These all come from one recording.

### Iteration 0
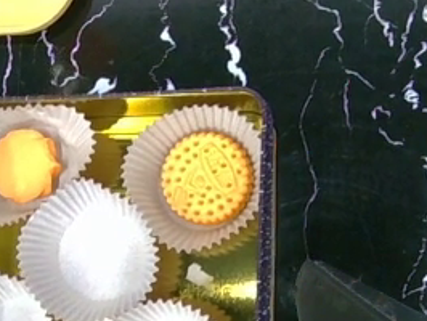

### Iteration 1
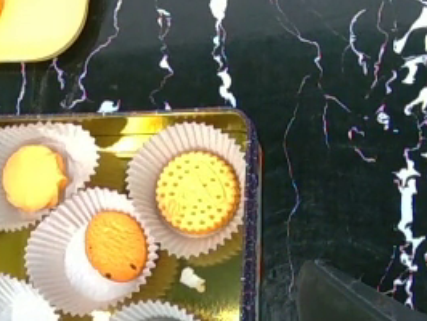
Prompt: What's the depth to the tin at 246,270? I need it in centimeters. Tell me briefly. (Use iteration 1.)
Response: 31.3 centimeters, roughly.

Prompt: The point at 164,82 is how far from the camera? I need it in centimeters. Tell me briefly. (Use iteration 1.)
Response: 40.2 centimeters from the camera.

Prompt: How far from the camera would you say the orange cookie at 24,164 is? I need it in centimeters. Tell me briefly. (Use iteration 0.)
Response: Roughly 34.1 centimeters from the viewpoint.

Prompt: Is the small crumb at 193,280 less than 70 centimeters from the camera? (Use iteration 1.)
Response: Yes.

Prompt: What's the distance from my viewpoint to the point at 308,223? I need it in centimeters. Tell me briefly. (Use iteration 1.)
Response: Close to 36.6 centimeters.

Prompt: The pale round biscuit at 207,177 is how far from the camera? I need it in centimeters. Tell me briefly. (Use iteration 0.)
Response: About 32.8 centimeters from the camera.

